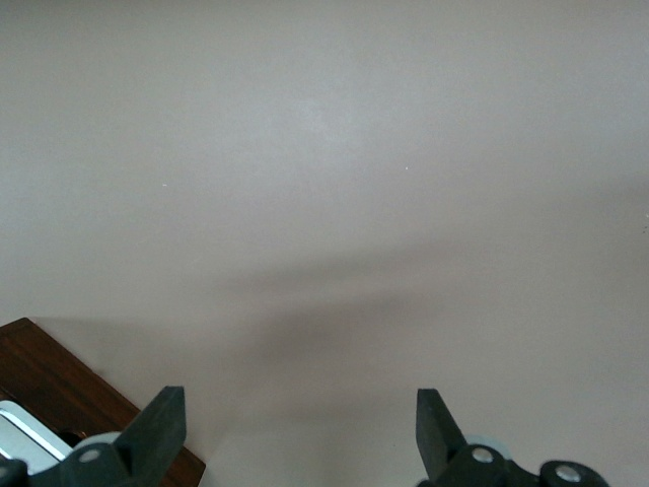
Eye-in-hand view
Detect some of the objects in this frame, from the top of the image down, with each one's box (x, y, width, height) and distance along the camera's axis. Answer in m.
dark brown wooden board: [0, 319, 205, 168], 0.517 m
silver metal object: [0, 401, 72, 74], 0.432 m

